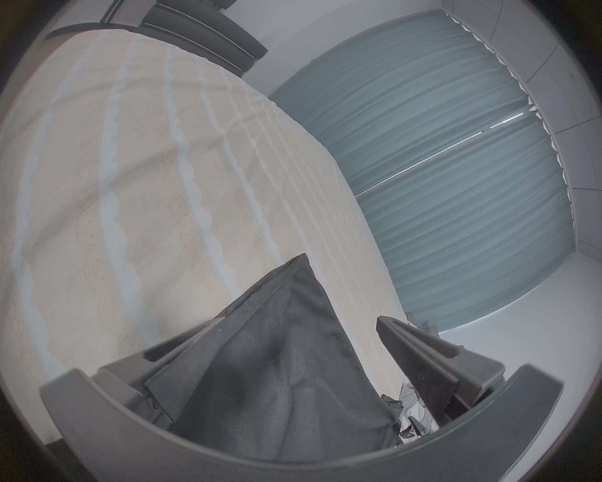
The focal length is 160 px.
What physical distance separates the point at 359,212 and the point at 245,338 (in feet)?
3.351

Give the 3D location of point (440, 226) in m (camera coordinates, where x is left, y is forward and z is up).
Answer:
(-1.229, 1.152, 0.123)

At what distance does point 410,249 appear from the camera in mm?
1313

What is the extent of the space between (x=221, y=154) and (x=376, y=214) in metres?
1.462

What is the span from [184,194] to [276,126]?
16.06 inches

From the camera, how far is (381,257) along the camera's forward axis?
1.085 metres

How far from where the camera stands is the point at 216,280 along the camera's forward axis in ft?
0.416

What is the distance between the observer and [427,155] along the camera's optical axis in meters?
1.079

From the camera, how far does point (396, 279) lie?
1.417 meters

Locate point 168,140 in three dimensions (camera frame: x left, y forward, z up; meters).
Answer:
(0.138, 0.125, 0.105)

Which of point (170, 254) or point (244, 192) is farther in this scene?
point (244, 192)

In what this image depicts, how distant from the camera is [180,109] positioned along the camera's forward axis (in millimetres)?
145

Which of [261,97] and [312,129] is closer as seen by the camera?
[261,97]

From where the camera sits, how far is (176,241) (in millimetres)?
110

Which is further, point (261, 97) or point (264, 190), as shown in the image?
point (261, 97)

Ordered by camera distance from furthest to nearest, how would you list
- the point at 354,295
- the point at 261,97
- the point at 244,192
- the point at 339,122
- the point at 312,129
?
the point at 312,129 > the point at 339,122 > the point at 261,97 > the point at 354,295 > the point at 244,192

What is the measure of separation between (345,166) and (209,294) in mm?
1598

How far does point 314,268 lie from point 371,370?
279 millimetres

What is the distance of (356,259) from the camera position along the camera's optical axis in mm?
484

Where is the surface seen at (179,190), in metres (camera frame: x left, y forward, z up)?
(0.111, 0.124, 0.046)

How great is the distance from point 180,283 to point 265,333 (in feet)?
0.277

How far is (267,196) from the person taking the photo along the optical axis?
0.775 ft

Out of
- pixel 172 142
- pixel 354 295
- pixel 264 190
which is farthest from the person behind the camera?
pixel 354 295
